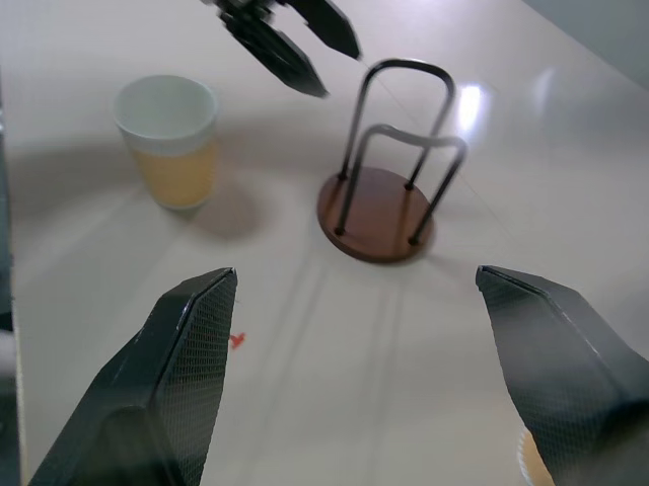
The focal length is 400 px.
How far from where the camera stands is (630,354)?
6.4 centimetres

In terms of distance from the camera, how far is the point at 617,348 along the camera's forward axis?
2.54 inches

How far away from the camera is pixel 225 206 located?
345 mm

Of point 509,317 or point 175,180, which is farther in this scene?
point 175,180

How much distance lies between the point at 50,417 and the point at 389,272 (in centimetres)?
25.0

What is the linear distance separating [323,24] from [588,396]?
323mm

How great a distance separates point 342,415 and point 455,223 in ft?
0.68

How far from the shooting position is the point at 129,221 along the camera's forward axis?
1.055ft

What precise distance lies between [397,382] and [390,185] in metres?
0.18

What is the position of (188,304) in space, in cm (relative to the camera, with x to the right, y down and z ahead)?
(-2.5, 1.2, 7.6)

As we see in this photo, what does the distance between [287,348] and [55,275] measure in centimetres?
17.5

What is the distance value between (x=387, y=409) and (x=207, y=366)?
0.22 meters

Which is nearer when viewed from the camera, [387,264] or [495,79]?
[387,264]

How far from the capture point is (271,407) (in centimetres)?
25.6

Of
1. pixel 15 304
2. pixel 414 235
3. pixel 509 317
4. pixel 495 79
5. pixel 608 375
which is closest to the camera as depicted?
pixel 608 375

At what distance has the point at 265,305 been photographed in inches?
11.71

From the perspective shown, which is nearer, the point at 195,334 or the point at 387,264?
the point at 195,334

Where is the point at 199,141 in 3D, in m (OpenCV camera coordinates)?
(-0.084, -0.071, 0.278)

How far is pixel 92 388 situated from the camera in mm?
61

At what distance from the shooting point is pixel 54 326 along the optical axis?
26.5 cm

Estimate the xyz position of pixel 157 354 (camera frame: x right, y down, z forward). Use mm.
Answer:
(-27, 18, 65)

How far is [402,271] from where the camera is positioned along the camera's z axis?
33.4cm

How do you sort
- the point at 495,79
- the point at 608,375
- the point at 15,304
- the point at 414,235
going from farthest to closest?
the point at 495,79
the point at 414,235
the point at 15,304
the point at 608,375
